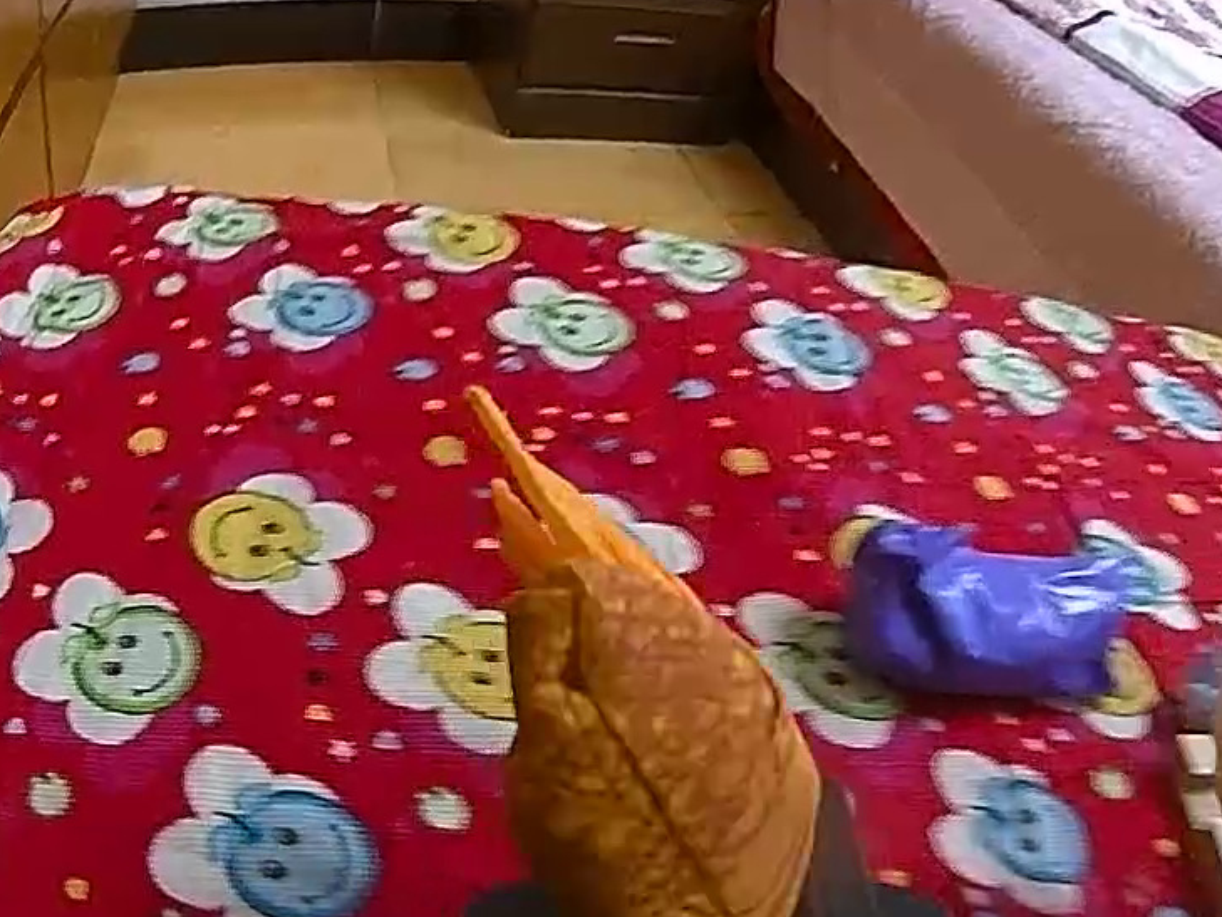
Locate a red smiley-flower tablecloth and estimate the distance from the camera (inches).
(198, 606), 7.5 in
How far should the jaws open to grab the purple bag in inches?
1.3
